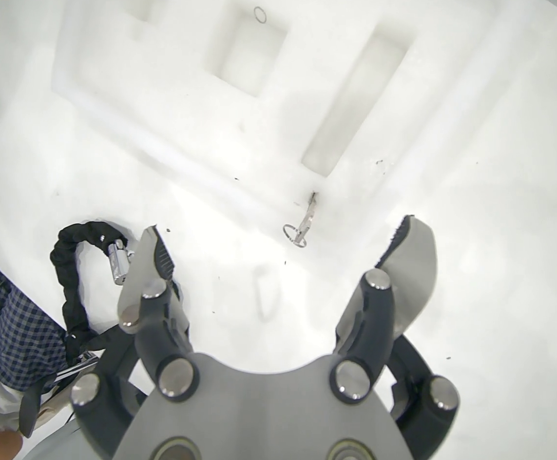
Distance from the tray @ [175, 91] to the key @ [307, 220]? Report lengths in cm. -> ~14.5 cm
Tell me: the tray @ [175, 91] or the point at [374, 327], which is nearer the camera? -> the point at [374, 327]
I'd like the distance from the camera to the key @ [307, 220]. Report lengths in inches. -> ~6.8 in
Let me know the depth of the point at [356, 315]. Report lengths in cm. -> ~7.8 cm
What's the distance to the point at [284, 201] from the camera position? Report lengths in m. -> ~0.179 m
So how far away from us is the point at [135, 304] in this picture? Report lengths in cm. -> ~8.5 cm
